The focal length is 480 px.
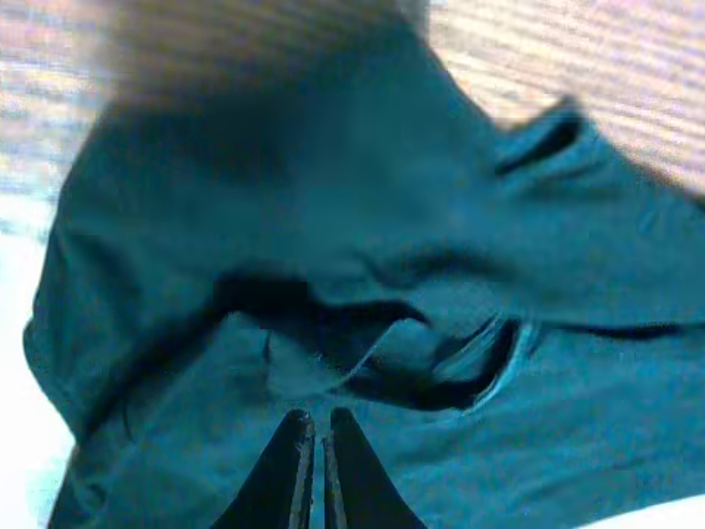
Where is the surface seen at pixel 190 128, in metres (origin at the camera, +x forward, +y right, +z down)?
(0.159, -0.056, -0.046)

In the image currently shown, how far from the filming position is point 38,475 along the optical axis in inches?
6.87

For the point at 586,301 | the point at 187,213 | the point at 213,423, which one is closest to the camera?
the point at 187,213

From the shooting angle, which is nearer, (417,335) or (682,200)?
(417,335)

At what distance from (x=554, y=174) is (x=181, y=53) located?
15.6cm

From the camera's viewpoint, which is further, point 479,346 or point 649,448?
point 649,448

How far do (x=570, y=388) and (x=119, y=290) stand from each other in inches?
8.24

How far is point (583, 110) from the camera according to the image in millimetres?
209

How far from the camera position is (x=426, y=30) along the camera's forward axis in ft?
0.58

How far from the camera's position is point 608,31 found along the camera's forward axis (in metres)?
0.20

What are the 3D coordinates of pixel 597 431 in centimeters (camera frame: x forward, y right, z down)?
(25.5, 12.4, 8.6)

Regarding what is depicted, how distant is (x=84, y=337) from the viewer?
0.16 m

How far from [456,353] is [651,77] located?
0.479 ft

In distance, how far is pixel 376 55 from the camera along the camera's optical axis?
0.569 feet

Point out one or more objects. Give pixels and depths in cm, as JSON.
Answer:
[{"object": "black garment", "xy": [426, 294], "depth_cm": 20.4}]

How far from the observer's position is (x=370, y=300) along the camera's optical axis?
199 millimetres

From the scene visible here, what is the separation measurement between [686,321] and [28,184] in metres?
0.30

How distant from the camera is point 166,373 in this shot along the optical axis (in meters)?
0.18
